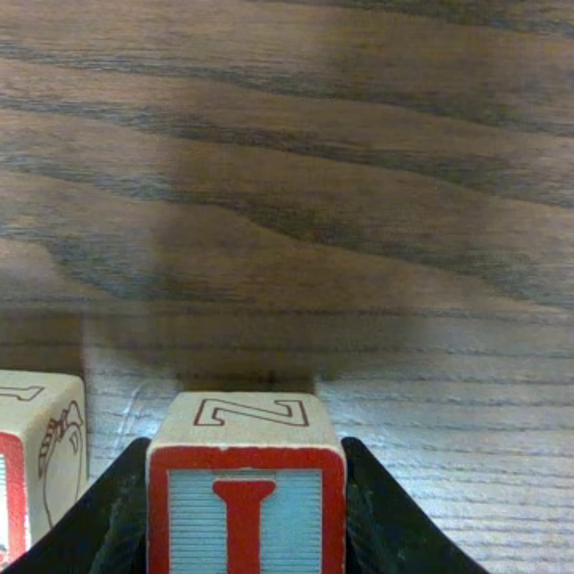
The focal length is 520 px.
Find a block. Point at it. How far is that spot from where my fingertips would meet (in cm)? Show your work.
Where the fingertips would meet: at (231, 470), depth ~ 9.5 cm
Block: at (244, 453), depth ~ 7.6 cm
Forward = object depth - fingertip depth = 7.6 - 9.5 = -1.9 cm
Right of the fingertips ~ 0.2 cm
Down from the fingertips ~ -0.9 cm
Straight-line distance = sqrt(forward**2 + right**2 + down**2) = sqrt((-1.9)**2 + 0.2**2 + (-0.9)**2) = 2.1 cm
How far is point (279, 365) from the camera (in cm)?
11.3
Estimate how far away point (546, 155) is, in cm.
10.3
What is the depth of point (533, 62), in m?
0.10
